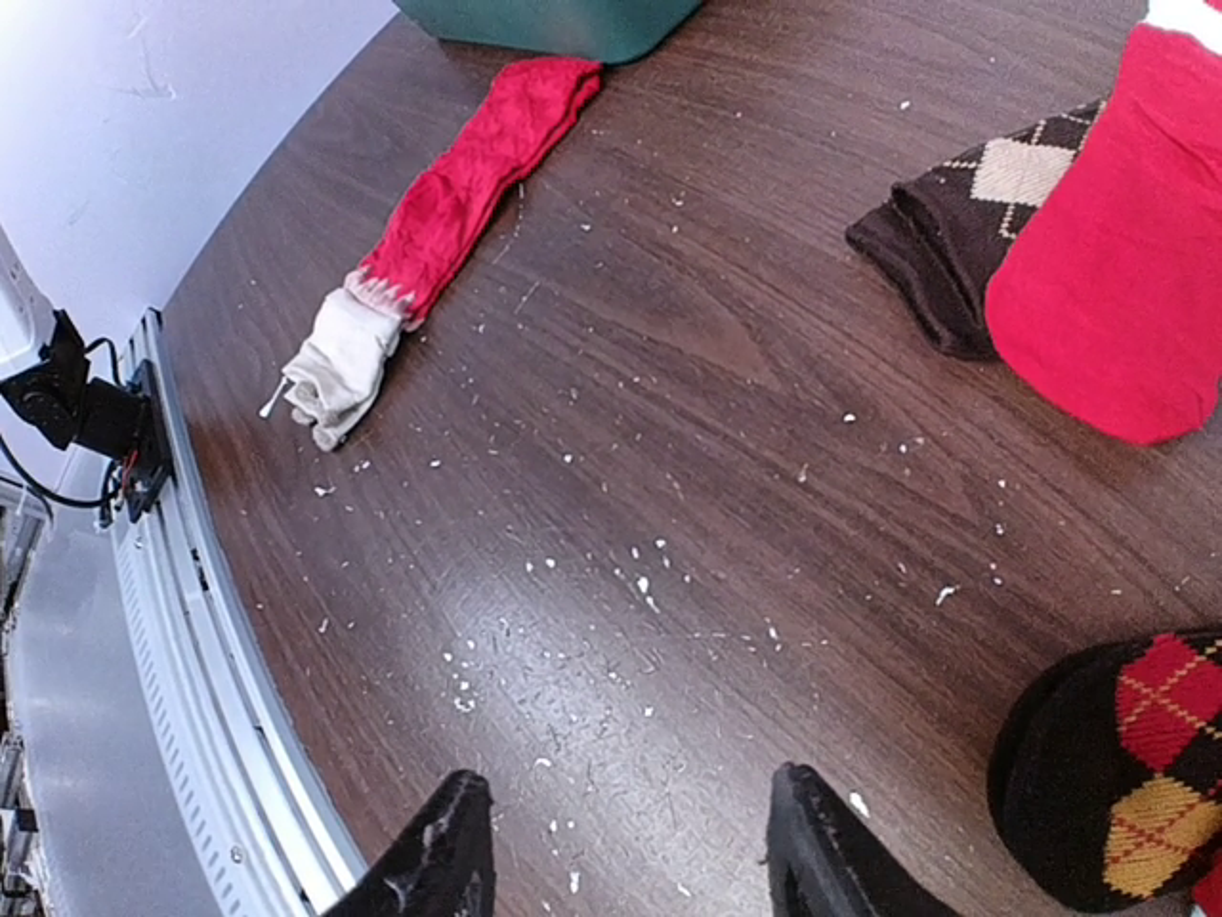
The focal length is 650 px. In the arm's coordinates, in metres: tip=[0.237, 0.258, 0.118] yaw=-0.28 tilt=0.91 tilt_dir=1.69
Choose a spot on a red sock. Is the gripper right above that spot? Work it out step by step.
Red sock: pixel (1104, 295)
Going straight down, the gripper lands at: (785, 754)
Error right in the picture ≈ 0.127 m
Error up in the picture ≈ 0.121 m
Picture right, in the arm's axes = (cos(yaw), sin(yaw)) = (cos(-0.28), sin(-0.28)) = (0.961, -0.276)
Picture up, in the arm's axes = (-sin(yaw), cos(yaw)) = (0.276, 0.961)
Move = error right × picture right + error up × picture up = 0.127 × (0.961, -0.276) + 0.121 × (0.276, 0.961) = (0.155, 0.081) m
Goal = tip + move = (0.237, 0.258) + (0.155, 0.081) = (0.392, 0.339) m
Length of the move = √(0.155² + 0.081²) = 0.175 m
Lined up (within 0.02 m)? 0.175 ≥ 0.02, so no
